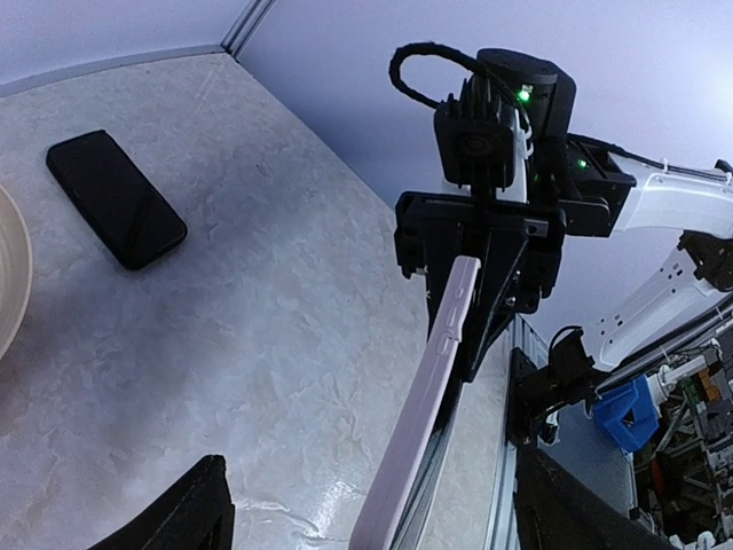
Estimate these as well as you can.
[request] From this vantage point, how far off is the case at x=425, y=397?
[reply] 13.2 cm
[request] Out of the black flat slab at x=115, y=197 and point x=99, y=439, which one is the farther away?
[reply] The black flat slab at x=115, y=197
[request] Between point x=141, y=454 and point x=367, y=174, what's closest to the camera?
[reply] Point x=141, y=454
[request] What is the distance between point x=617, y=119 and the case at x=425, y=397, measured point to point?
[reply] 62.3 cm
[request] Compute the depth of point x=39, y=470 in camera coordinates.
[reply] 17.0 cm
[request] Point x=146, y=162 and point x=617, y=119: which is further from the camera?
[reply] Point x=617, y=119
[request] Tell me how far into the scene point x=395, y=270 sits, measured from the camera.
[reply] 56.0 cm
